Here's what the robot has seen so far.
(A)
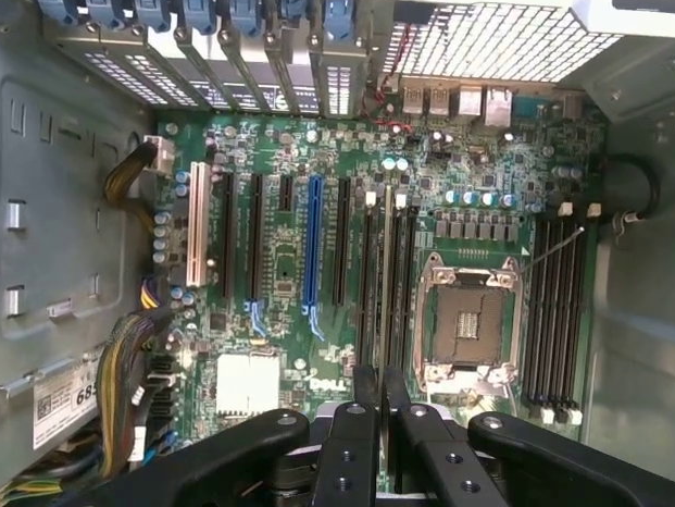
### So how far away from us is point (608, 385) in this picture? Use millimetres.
293 mm from the camera.

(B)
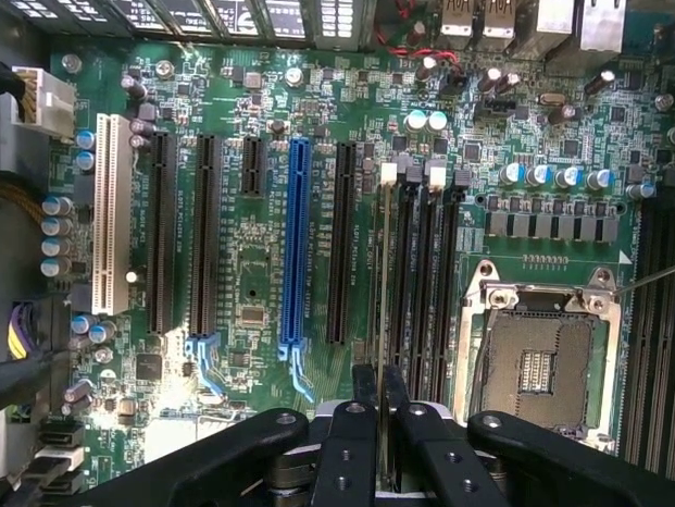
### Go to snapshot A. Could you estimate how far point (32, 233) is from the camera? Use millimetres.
Roughly 197 mm.

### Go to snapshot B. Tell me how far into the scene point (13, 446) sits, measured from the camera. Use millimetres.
Depth: 190 mm.

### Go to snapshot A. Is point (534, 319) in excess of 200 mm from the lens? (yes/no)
yes

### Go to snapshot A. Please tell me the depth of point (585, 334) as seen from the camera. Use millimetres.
311 mm.

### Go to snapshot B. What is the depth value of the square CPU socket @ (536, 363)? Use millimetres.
Close to 198 mm.

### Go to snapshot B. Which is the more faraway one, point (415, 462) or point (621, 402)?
Point (621, 402) is further away.

